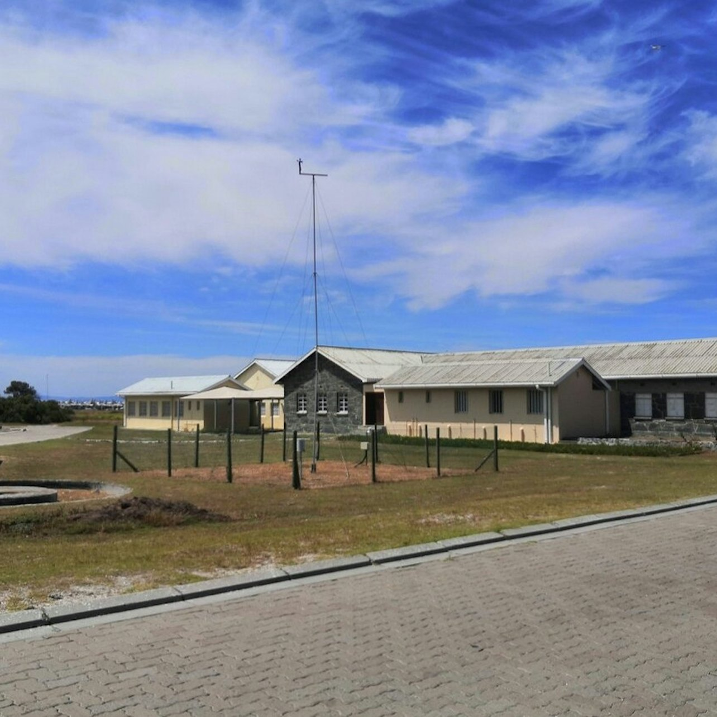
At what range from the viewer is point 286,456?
87.6 ft

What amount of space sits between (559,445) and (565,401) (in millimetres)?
4081

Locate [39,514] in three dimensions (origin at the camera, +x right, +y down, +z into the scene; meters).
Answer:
(-4.79, 2.35, 11.86)

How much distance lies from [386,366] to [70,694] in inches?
1646

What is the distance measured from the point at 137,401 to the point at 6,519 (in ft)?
154

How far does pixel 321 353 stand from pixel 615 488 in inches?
1179

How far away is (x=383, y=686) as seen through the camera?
4.88 m

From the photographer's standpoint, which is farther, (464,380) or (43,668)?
(464,380)

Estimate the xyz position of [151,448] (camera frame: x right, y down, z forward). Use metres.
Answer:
(-8.51, 3.69, 32.47)

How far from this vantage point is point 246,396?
4669cm

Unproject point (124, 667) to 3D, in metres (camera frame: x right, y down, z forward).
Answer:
(-1.51, 1.99, 5.09)

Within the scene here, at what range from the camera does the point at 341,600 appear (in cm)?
694

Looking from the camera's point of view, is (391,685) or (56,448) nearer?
(391,685)

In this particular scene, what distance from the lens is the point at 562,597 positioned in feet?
23.2

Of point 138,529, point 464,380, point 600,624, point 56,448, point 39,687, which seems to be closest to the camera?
point 39,687

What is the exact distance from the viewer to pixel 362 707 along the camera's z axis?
454 centimetres

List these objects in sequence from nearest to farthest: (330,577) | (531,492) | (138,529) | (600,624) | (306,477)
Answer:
(600,624) → (330,577) → (138,529) → (531,492) → (306,477)

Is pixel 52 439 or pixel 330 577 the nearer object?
pixel 330 577

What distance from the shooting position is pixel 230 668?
16.7 ft

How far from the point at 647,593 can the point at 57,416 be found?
232 ft

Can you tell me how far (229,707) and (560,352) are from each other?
3839 centimetres

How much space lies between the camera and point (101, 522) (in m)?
11.8

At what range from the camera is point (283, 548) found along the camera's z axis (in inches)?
359
